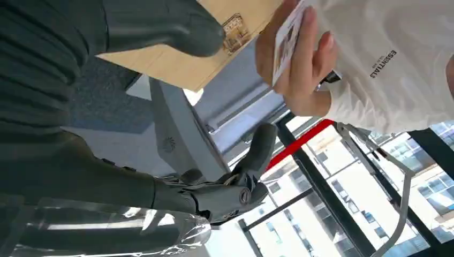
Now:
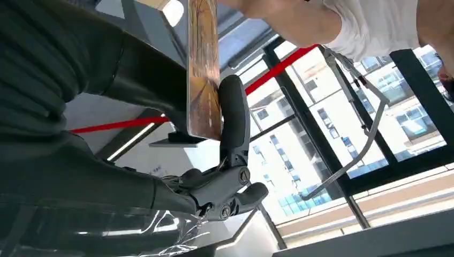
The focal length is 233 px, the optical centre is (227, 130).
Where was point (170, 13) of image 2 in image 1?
[191, 94]
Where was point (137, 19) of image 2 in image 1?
[163, 100]
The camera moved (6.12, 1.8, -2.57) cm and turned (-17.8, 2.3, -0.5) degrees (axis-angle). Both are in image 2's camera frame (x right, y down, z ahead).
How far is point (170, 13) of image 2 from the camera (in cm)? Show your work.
Same point in image 1: (191, 94)
Lens distortion: small
Without the rotation = (191, 94) rotated by (17.8, -2.3, 0.5) degrees = (178, 12)
Parallax in x = 178 − 170 = 8 px, too small to triangulate
Depth ≈ 171.0 cm
